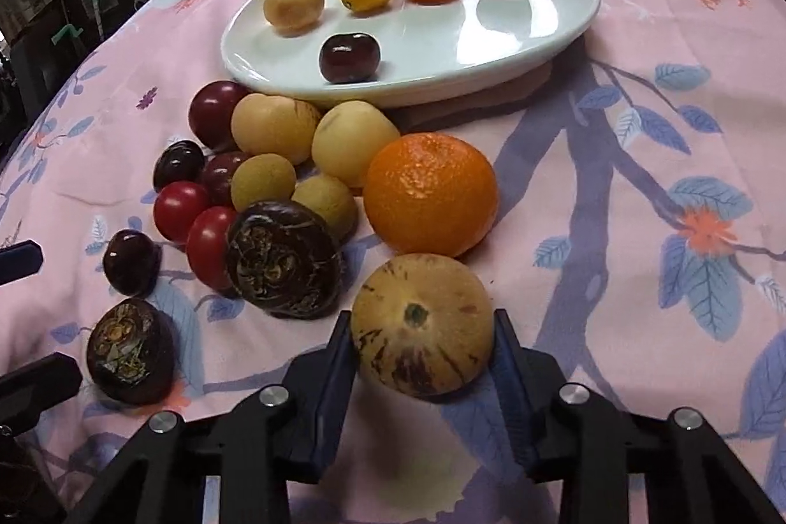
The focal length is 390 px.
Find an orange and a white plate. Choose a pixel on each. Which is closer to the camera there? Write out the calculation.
Orange: at (429, 189), depth ≈ 12.3 cm
White plate: at (471, 43), depth ≈ 21.9 cm
Comparison: 12.3 < 21.9
Closer: orange
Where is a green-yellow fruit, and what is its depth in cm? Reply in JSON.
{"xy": [269, 175], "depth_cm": 14.1}
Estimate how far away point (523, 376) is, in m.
0.086
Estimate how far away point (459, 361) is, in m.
0.099
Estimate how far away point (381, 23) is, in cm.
24.8
